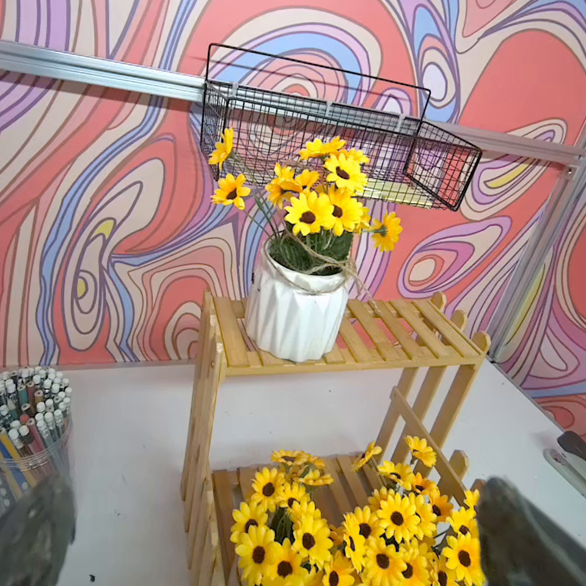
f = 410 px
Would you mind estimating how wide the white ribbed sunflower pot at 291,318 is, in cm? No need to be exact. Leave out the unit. 8
